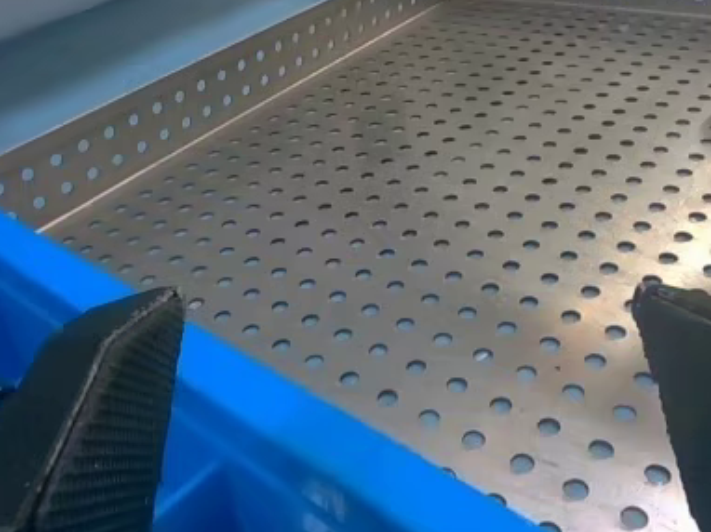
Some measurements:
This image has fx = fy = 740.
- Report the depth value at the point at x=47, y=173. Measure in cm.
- around 32.4 cm
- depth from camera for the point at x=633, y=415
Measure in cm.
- around 20.6 cm
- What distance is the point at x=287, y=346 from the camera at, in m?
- around 0.247 m
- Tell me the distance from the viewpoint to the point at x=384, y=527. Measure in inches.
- around 5.1 in
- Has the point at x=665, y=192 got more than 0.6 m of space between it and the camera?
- nope
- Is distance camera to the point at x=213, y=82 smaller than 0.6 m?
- yep
